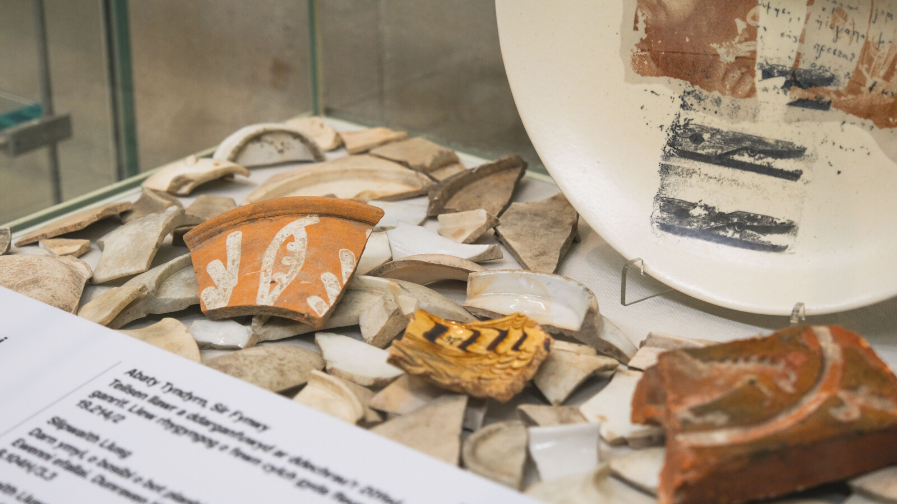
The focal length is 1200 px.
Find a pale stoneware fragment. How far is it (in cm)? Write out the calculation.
Pixel: (345, 180)
Endpoints: (246, 196), (431, 180)
Span in pixels = √((431 - 246)² + (196 - 180)²) = 186 px
Physical span ≈ 11.4 cm
Distance = focal length × physical span / span in pixels = 1200 × 11.4 / 186 = 73.5 cm
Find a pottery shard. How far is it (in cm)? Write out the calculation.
Pixel: (279, 256)
Endpoints: (197, 278), (381, 215)
Span in pixels = √((381 - 197)² + (278 - 215)²) = 194 px
Physical span ≈ 9.5 cm
Distance = focal length × physical span / span in pixels = 1200 × 9.5 / 194 = 58.8 cm
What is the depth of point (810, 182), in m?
0.576
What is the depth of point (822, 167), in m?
0.572
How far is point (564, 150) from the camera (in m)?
0.621
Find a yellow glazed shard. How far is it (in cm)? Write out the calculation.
Pixel: (474, 353)
Endpoints: (389, 350), (545, 356)
Span in pixels = √((545 - 389)² + (356 - 350)²) = 156 px
Physical span ≈ 6.8 cm
Distance = focal length × physical span / span in pixels = 1200 × 6.8 / 156 = 52.3 cm
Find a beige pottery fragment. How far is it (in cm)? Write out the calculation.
Pixel: (168, 337)
Endpoints: (119, 331), (198, 347)
Span in pixels = √((198 - 119)² + (347 - 331)²) = 81 px
Physical span ≈ 3.8 cm
Distance = focal length × physical span / span in pixels = 1200 × 3.8 / 81 = 56.3 cm
